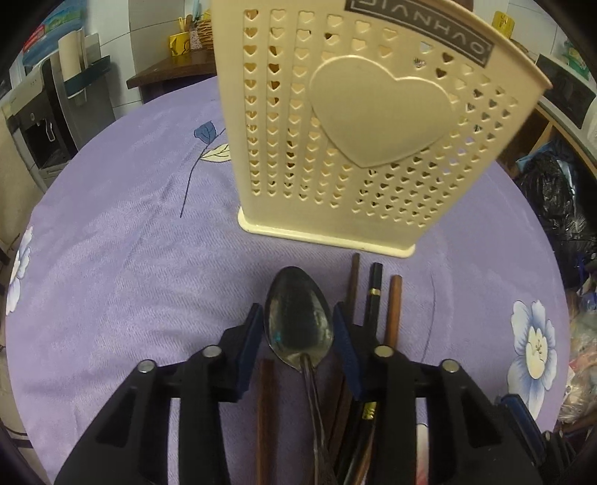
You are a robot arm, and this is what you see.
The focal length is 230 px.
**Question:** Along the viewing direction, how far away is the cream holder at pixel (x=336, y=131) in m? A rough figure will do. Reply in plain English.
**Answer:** Estimated at 0.08 metres.

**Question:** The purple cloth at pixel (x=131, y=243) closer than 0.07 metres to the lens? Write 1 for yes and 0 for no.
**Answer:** 0

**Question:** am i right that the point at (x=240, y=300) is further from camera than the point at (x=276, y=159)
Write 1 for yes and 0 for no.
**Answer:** 1

